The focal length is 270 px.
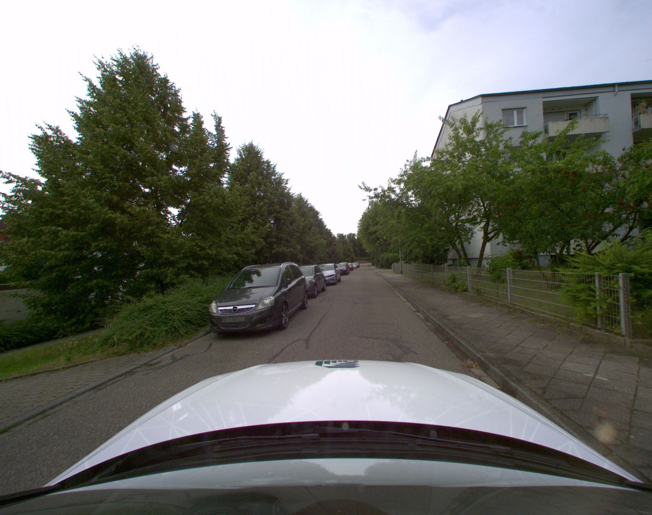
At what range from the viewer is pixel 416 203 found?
46.7ft

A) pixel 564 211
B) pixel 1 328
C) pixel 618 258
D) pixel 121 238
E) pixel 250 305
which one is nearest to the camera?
pixel 618 258

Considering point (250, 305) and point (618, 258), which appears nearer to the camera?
point (618, 258)

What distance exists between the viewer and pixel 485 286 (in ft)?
25.8

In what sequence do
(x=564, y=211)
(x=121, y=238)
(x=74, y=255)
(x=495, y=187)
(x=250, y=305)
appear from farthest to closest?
(x=495, y=187) → (x=121, y=238) → (x=74, y=255) → (x=564, y=211) → (x=250, y=305)

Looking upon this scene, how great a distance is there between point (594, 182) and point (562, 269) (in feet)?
16.4

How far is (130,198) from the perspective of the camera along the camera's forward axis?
30.4ft

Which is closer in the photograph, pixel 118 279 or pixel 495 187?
pixel 118 279

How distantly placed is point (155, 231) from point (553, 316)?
1048cm

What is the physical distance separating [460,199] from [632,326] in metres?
9.33

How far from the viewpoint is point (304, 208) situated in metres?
33.3

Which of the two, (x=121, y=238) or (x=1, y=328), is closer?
(x=121, y=238)

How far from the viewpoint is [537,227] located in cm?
758

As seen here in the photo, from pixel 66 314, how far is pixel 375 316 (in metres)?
10.4

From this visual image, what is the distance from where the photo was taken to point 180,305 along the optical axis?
6695 mm

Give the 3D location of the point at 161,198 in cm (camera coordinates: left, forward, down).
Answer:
(644, 1065, -227)

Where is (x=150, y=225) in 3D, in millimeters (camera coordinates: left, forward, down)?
(5504, 8509, -993)

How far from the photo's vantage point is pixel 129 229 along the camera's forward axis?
8.37m

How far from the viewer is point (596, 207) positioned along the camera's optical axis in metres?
6.35

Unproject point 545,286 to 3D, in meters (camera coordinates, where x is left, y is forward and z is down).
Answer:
(-4.39, 5.18, 0.57)

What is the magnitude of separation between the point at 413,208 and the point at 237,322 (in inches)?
419

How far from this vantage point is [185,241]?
857cm

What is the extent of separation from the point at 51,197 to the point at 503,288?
12.9 meters
